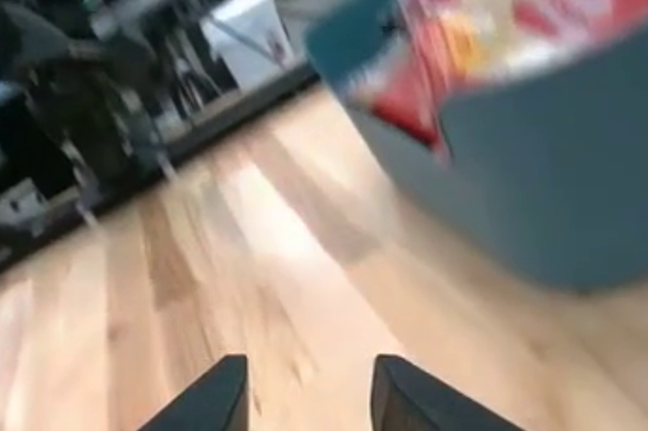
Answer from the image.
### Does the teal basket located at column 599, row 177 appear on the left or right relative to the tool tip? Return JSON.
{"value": "right"}

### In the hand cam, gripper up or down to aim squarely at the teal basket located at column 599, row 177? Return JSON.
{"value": "up"}

